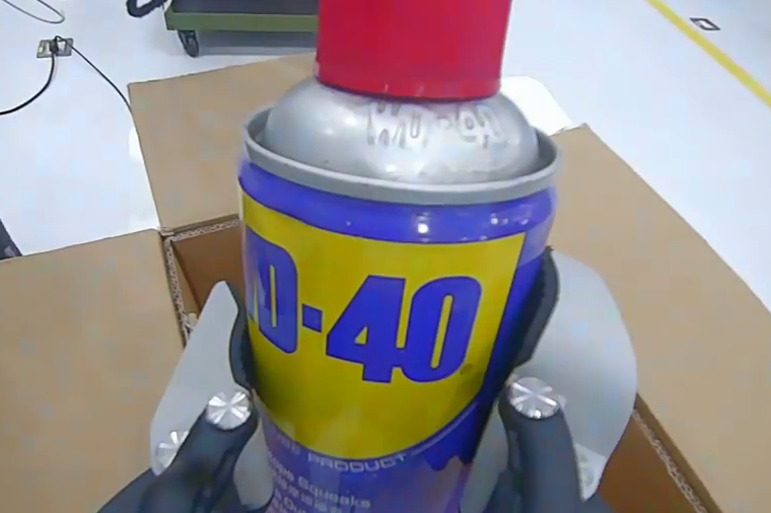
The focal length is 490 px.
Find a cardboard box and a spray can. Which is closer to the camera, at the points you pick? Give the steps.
Cardboard box: pixel (740, 445), depth ≈ 25.7 cm
Spray can: pixel (398, 189), depth ≈ 7.4 cm
Comparison: 7.4 < 25.7
Closer to the camera: spray can
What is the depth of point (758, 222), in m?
1.472
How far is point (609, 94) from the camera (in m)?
1.750
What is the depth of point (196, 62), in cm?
166.3
